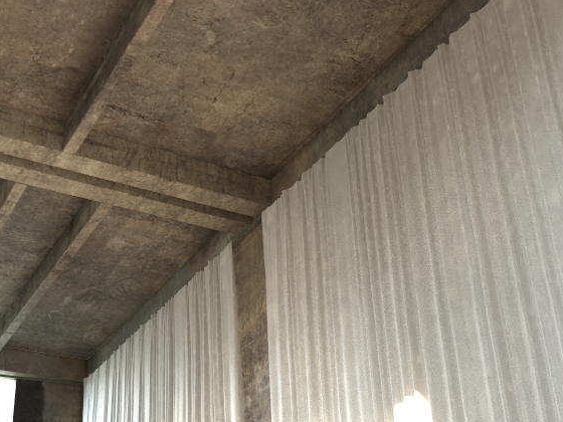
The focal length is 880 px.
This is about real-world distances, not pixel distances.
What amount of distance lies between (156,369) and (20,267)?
3374 millimetres

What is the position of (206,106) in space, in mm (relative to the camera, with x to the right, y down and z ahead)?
(-1123, -1561, 13370)

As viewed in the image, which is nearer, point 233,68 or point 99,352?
point 233,68

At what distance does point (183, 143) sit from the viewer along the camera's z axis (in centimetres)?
1416

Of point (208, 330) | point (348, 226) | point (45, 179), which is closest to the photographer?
point (348, 226)

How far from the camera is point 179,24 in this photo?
11.9m

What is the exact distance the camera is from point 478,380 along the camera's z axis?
939 centimetres

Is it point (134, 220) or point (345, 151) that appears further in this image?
point (134, 220)

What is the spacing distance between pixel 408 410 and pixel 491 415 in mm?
1341

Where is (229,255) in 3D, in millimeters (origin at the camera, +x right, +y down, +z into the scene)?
(-910, 792, 15500)

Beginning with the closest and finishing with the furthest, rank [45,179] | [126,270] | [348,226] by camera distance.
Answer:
[348,226], [45,179], [126,270]

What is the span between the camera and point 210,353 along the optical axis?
1531 cm

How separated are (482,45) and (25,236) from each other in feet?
31.1

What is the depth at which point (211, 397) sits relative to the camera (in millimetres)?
14798

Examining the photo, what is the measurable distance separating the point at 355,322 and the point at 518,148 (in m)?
3.30

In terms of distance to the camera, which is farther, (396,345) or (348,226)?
(348,226)

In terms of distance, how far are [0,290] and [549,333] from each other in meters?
12.9

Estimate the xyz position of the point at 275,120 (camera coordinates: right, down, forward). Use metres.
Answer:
(-0.09, -1.39, 13.76)

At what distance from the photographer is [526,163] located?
9.53 m

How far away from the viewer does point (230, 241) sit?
16.0 m

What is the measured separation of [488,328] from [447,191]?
1896 mm

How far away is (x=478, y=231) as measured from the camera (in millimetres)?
9883

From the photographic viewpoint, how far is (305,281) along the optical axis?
1298cm
